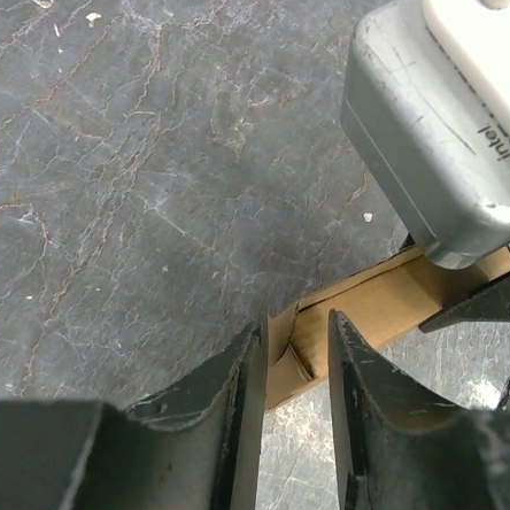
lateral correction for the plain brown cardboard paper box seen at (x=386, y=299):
right
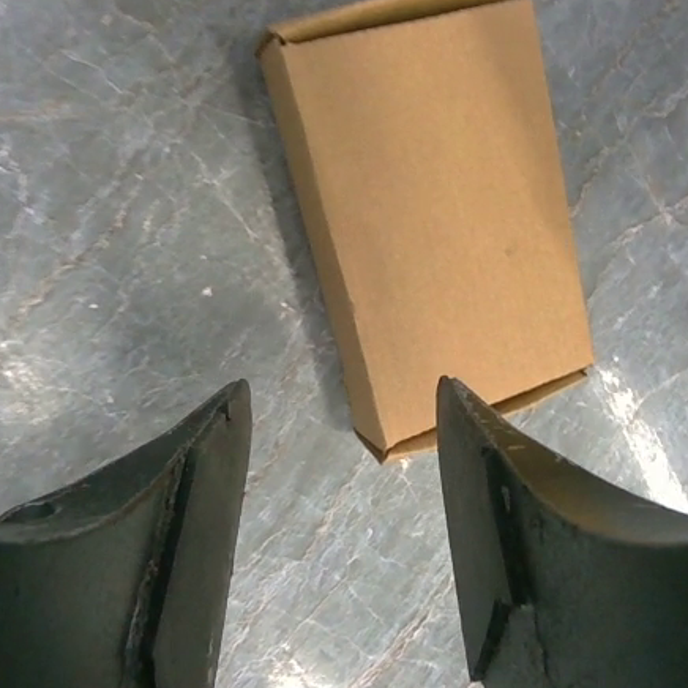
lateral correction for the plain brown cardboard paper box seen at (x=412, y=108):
right
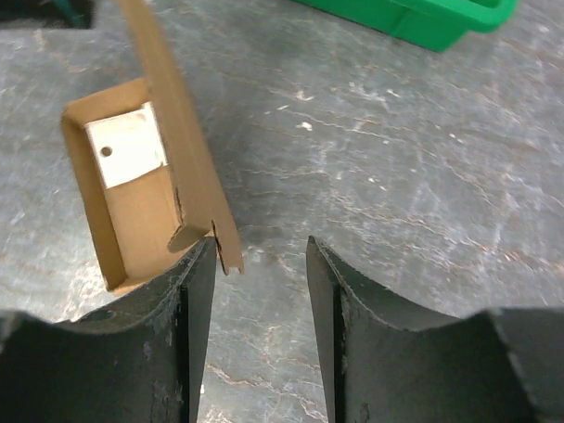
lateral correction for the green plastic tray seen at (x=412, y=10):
right
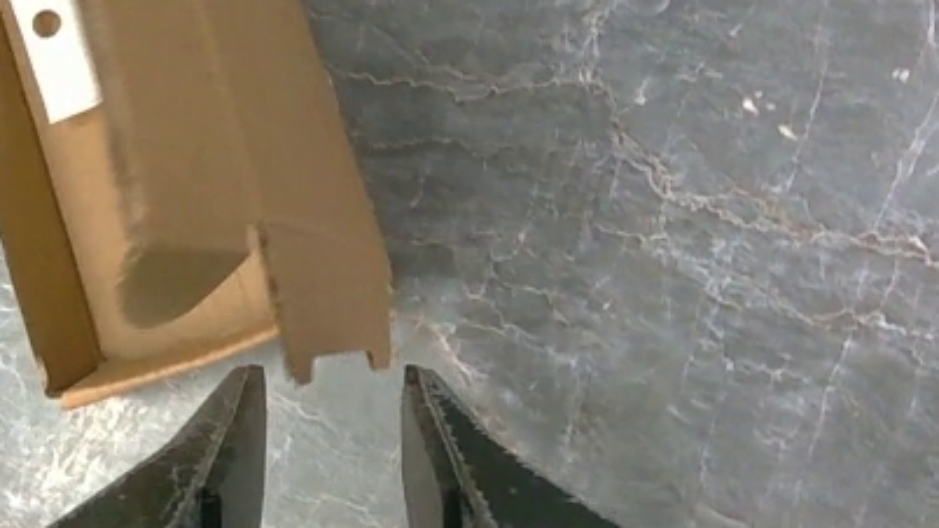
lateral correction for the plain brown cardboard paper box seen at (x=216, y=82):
left
